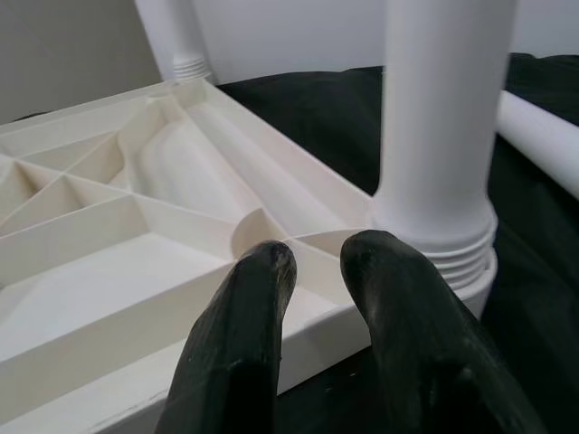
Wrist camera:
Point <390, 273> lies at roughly 7.5 centimetres from the camera.
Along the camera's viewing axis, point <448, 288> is 7.0 centimetres out.
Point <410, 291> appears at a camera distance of 6.8 centimetres.
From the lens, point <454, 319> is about 6.2 centimetres away.
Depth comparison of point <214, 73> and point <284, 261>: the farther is point <214, 73>.
